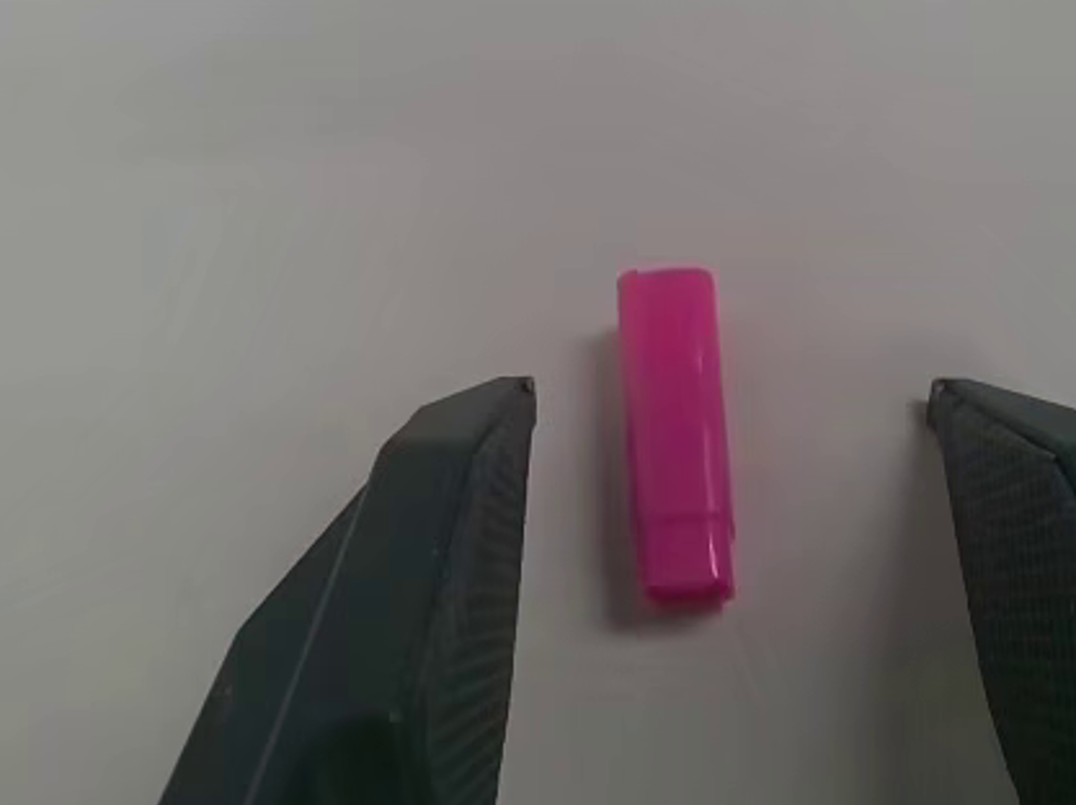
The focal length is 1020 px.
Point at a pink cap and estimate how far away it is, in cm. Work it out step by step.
Position in the image: (669, 305)
Edges: (663, 269), (688, 601)
Size in pixels = sqrt((688 - 663)^2 + (601 - 269)^2) = 333 px
Real size ≈ 3.4 cm
Distance = focal length * real size / size in pixels = 1020 * 3.4 / 333 = 10.4 cm
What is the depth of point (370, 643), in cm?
6.2
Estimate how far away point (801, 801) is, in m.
0.09
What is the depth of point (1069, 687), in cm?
7.0
